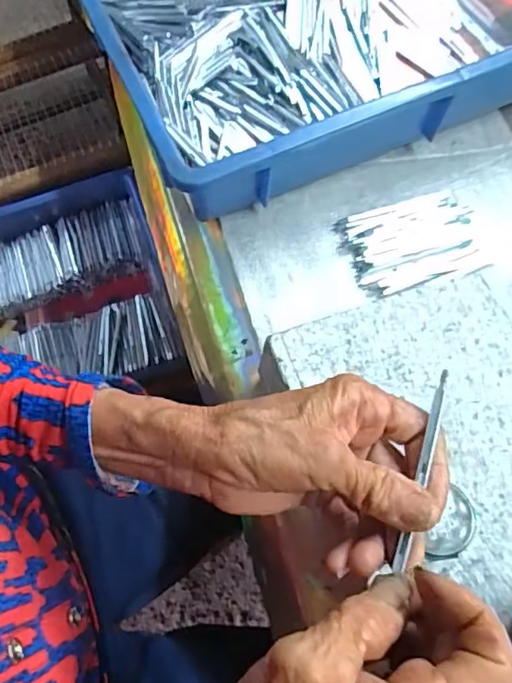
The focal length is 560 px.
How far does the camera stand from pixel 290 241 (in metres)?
0.457

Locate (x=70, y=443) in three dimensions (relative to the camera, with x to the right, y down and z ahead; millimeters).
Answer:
(-94, 51, 263)

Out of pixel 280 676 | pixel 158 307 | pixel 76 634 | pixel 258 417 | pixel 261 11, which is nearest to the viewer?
pixel 280 676

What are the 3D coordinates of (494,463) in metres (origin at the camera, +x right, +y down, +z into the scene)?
(0.127, 0.068, 0.322)

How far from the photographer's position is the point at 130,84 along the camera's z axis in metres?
0.413

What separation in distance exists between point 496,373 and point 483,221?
0.578 feet

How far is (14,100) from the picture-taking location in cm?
105.7

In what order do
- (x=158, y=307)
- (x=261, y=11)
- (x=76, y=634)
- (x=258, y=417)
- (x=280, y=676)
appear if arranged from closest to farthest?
1. (x=280, y=676)
2. (x=258, y=417)
3. (x=76, y=634)
4. (x=261, y=11)
5. (x=158, y=307)

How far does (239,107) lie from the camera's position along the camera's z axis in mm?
497

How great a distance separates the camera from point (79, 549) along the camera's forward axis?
0.375 meters

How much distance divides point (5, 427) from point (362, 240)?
305mm

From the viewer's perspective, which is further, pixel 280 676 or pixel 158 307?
pixel 158 307

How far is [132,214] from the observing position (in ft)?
2.400

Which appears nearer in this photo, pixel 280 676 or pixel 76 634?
pixel 280 676

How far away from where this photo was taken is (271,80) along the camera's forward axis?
1.603ft

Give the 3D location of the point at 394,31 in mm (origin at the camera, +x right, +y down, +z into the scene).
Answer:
(116, -275, 527)

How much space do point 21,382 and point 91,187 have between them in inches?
19.89

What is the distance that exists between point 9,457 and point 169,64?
353mm

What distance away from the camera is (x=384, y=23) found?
531mm

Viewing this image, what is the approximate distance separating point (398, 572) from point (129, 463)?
128mm

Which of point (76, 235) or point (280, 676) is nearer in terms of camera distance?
point (280, 676)

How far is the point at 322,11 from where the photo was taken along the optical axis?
0.532 m

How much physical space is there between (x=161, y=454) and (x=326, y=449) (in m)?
0.076
